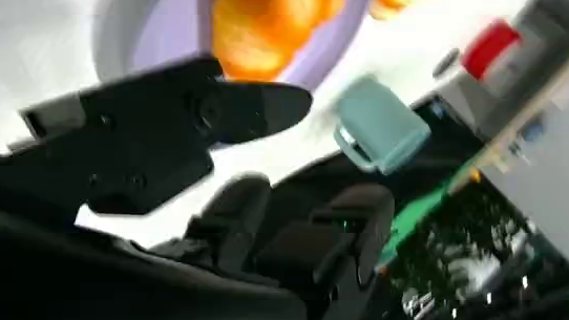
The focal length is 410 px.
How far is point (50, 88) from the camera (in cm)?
21.9
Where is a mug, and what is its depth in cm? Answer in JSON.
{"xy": [381, 125], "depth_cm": 47.1}
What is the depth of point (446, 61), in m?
0.648
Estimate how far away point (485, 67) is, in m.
0.675
